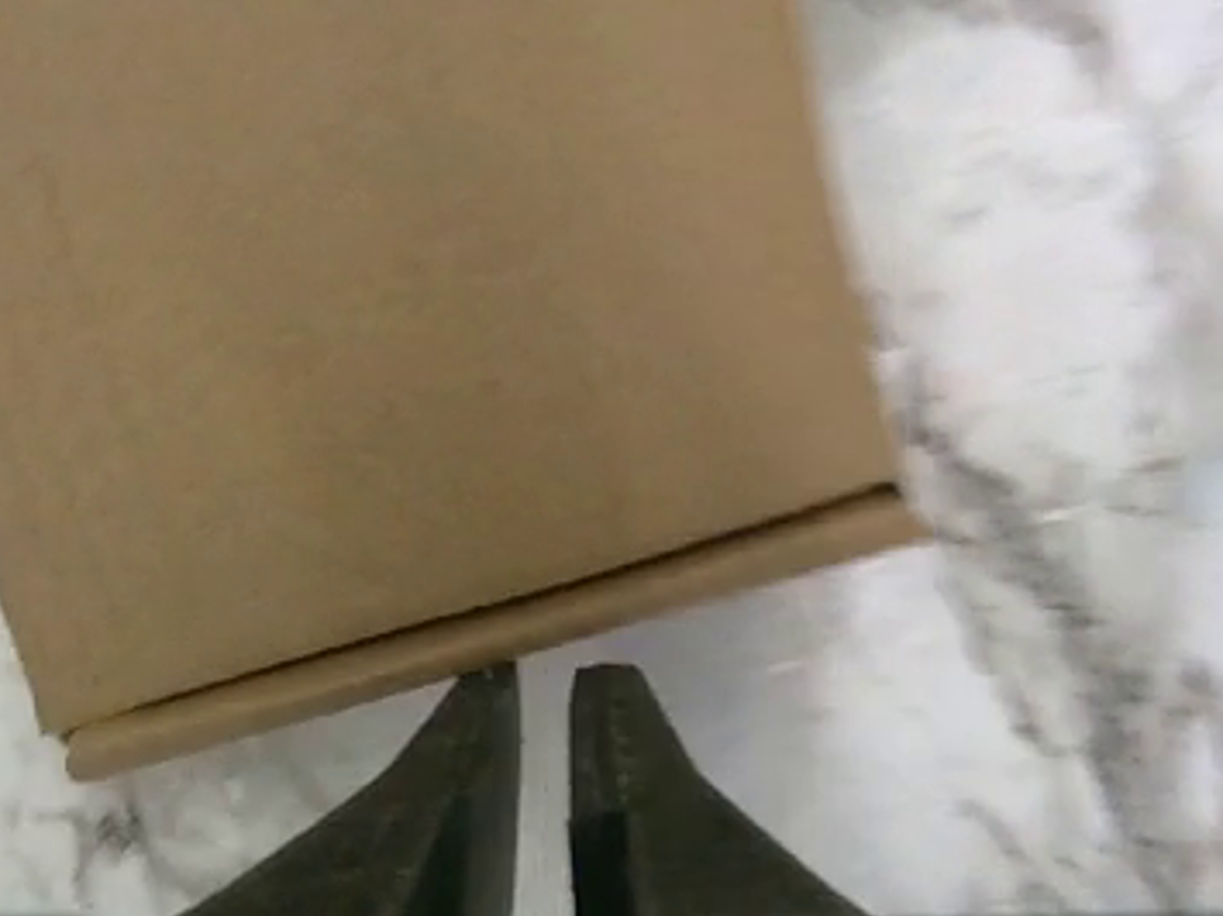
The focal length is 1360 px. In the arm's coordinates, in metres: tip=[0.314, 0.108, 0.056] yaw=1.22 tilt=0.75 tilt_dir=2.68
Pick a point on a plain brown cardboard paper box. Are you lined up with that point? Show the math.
Plain brown cardboard paper box: at (301, 60)
Spot straight below the gripper: (527, 610)
Gap right in the picture ≈ -0.022 m
Gap up in the picture ≈ 0.063 m
Picture right, in the arm's axes = (cos(yaw), sin(yaw)) = (cos(1.22), sin(1.22)) = (0.344, 0.939)
Picture up, in the arm's axes = (-sin(yaw), cos(yaw)) = (-0.939, 0.344)
Move = gap right · picture right + gap up · picture up = -0.022 · (0.344, 0.939) + 0.063 · (-0.939, 0.344) = (-0.067, 0.001) m
Target = tip + move = (0.314, 0.108) + (-0.067, 0.001) = (0.247, 0.109) m
Distance to move = √((-0.067)² + 0.001²) = 0.067 m
Lined up (within 0.02 m)? 0.067 ≥ 0.02, so no
